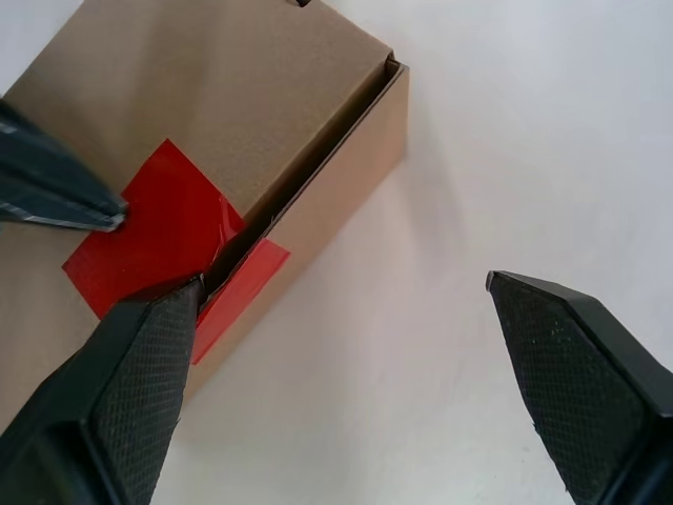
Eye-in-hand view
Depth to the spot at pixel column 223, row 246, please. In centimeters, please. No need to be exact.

Depth: 10 cm.

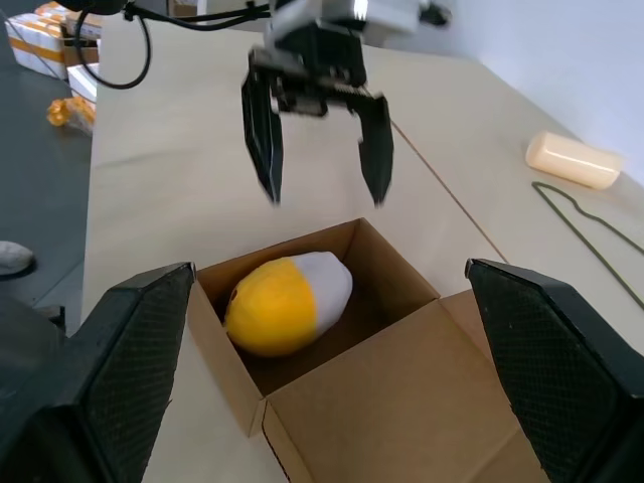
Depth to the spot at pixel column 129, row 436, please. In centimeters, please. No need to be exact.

Depth: 7 cm.

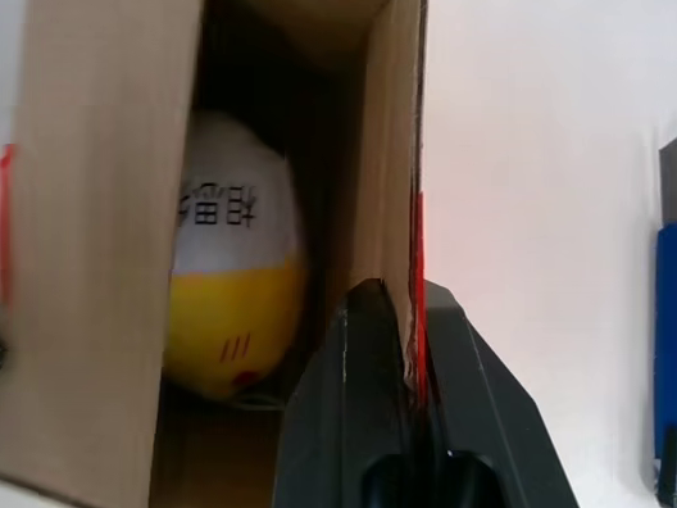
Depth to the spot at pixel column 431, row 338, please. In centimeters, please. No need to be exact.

Depth: 7 cm.

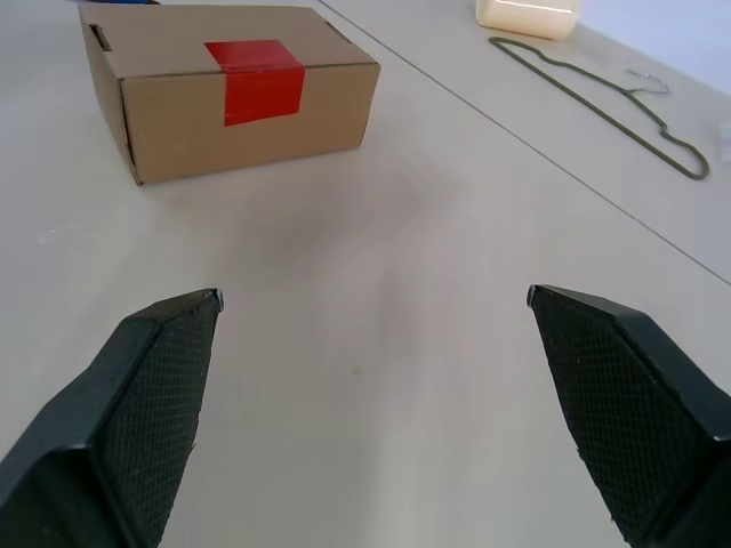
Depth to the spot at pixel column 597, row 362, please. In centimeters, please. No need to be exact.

Depth: 8 cm.

